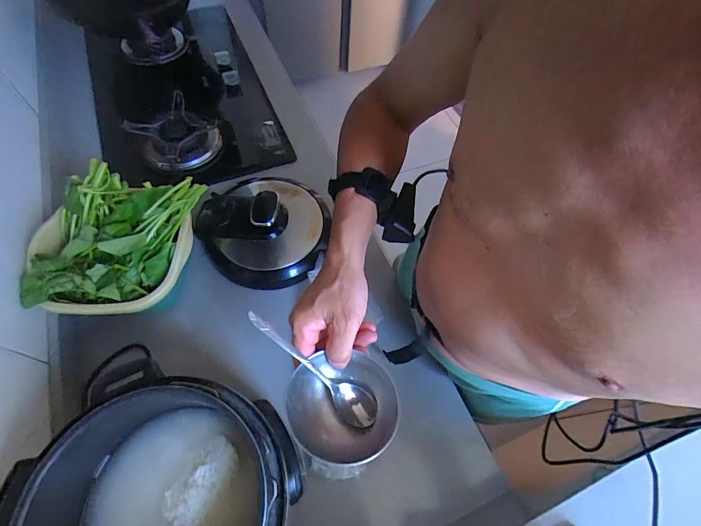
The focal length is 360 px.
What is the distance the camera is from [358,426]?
14.63 inches

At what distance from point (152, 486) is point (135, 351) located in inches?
9.84

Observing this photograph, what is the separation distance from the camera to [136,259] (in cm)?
60.1

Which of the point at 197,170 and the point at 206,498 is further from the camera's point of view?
the point at 197,170

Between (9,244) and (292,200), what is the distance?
20.74 inches

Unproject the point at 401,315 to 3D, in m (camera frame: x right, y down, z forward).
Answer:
(0.108, 0.112, 0.765)

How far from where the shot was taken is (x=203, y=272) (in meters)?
0.685

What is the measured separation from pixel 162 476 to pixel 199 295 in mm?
299

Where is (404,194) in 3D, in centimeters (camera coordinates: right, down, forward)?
(6.8, -8.6, 45.3)

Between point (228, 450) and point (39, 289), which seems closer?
point (228, 450)

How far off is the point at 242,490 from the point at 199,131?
76.8 cm

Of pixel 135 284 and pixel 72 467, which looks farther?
pixel 135 284

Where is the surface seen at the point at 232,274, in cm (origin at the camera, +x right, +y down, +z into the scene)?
(-23.2, 2.2, 71.0)

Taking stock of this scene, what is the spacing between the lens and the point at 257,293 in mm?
704

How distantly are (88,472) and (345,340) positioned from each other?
1.107ft

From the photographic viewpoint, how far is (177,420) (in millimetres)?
465

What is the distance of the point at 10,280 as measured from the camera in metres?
0.646

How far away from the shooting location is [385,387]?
387 millimetres

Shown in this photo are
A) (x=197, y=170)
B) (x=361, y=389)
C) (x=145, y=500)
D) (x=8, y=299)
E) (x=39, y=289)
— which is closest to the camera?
(x=361, y=389)

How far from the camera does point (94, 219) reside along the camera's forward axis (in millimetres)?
617

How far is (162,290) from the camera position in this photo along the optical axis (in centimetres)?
60.5

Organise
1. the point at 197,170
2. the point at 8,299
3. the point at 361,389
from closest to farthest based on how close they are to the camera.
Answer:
the point at 361,389 < the point at 8,299 < the point at 197,170

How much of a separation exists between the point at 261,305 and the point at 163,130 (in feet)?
1.618
